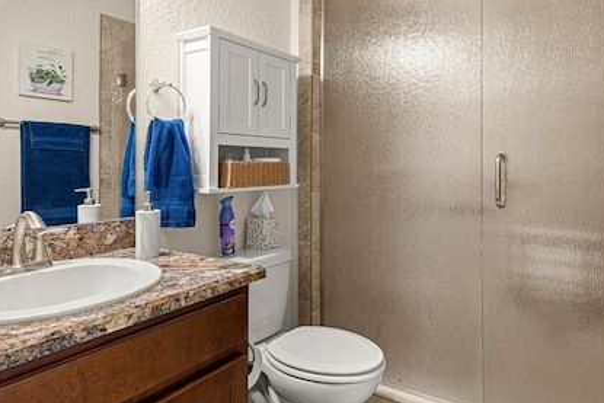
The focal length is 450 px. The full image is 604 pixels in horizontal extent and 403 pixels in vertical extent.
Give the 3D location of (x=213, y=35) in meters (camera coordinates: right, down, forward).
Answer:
(-0.31, -0.59, 1.57)

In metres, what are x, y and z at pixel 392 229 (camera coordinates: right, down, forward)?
(0.43, 0.12, 2.08)

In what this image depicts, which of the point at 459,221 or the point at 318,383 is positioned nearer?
the point at 318,383

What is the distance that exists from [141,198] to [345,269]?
107 cm

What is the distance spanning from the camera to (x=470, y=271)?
6.11 feet

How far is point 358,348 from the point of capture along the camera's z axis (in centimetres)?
166

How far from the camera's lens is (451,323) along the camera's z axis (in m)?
1.94

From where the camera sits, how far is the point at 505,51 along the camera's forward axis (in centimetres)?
168

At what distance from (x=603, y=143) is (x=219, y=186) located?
1.41 metres

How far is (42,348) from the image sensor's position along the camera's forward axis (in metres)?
0.79

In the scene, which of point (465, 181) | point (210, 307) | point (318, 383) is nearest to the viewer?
point (210, 307)

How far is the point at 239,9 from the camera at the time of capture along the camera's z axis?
1.90m

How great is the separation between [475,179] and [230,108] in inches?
40.7

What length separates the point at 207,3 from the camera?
175cm

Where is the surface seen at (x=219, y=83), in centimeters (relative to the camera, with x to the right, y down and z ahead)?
(-30, -43, 162)

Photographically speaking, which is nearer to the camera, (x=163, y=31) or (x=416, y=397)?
(x=163, y=31)

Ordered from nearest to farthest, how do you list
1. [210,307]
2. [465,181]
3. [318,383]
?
[210,307] < [318,383] < [465,181]

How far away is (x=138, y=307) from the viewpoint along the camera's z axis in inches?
36.6

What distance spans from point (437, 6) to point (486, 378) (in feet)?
5.24

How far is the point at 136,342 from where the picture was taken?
95 cm

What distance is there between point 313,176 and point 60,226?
121cm

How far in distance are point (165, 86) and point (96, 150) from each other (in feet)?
1.11

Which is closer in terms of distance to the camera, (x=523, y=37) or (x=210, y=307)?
(x=210, y=307)
